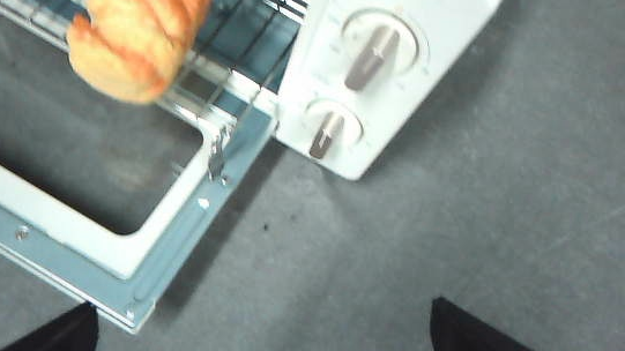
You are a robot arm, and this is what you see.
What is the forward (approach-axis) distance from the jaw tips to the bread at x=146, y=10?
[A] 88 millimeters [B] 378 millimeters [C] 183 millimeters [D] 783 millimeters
C
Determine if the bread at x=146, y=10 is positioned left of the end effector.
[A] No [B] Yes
B
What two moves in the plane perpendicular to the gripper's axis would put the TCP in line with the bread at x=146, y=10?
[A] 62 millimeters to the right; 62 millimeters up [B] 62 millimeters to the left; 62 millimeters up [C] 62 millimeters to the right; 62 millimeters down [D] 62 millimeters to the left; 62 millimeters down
B
